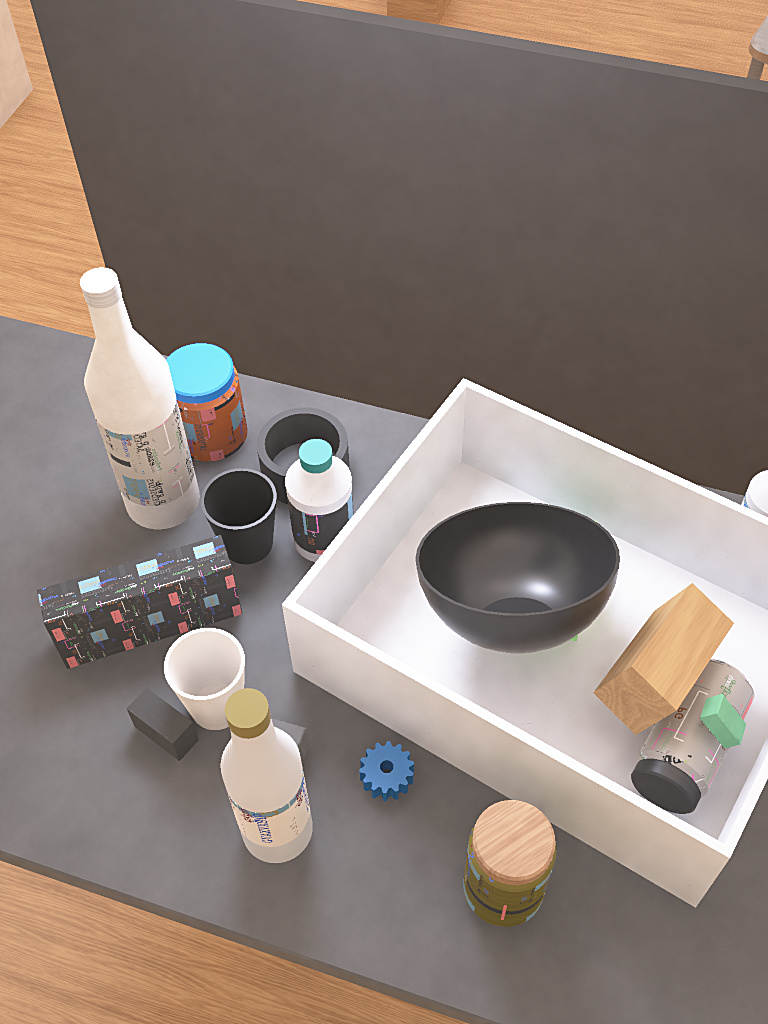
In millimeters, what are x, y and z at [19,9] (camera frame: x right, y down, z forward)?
(-1044, -1439, 3268)

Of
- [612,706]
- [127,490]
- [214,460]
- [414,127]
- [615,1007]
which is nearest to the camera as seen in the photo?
[615,1007]

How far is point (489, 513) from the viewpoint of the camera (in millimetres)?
1051

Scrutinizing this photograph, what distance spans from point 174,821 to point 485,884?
0.929 feet

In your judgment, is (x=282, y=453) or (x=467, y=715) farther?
(x=282, y=453)

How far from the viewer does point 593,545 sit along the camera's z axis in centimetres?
101.7

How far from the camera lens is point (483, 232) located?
57.70 inches

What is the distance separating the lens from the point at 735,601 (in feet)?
3.567

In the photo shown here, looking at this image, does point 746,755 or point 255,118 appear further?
point 255,118

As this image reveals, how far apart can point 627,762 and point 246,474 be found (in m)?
0.441

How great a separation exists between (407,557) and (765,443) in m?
0.717

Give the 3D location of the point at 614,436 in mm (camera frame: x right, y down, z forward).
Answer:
(342, -112, 1692)

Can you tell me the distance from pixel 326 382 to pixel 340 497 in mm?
784

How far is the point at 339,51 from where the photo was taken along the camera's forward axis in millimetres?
1322

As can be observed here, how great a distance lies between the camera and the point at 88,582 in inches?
39.96

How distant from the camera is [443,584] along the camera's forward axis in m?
1.026

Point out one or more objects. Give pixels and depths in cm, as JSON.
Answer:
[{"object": "jar", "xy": [509, 863], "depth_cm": 83.1}, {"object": "bottle", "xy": [318, 498], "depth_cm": 104.4}]

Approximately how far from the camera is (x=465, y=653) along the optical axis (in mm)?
1059
